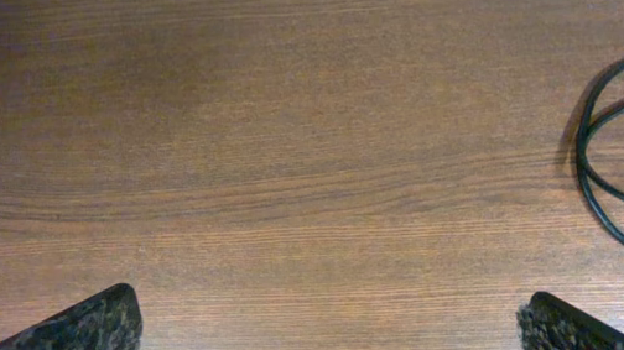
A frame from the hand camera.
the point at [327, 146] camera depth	31.7 centimeters
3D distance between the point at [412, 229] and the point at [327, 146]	9.1 centimeters
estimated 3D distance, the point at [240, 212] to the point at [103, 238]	11.4 centimeters
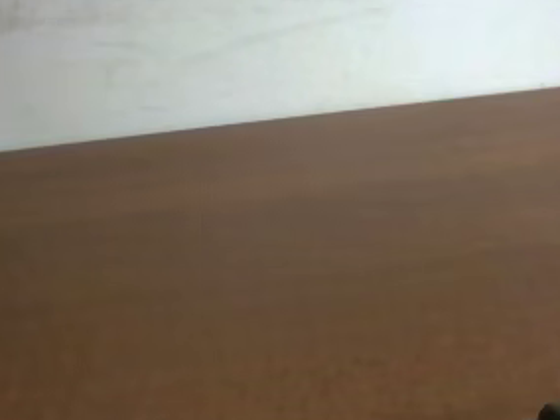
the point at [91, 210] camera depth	49.3 centimeters
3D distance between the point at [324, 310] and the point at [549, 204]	19.5 centimeters
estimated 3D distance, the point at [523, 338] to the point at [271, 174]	24.2 centimeters
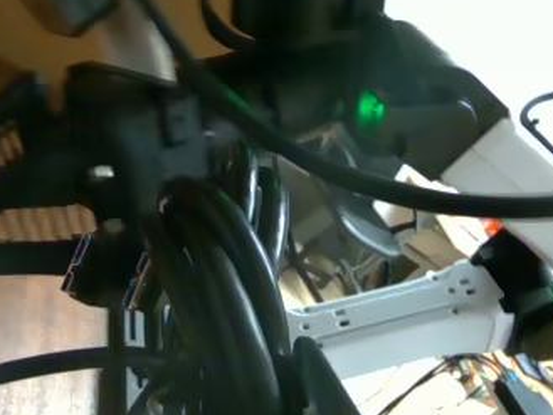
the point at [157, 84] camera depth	20.3 centimeters
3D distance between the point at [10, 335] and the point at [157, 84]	37.5 centimeters
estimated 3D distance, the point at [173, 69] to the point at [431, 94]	12.6 centimeters
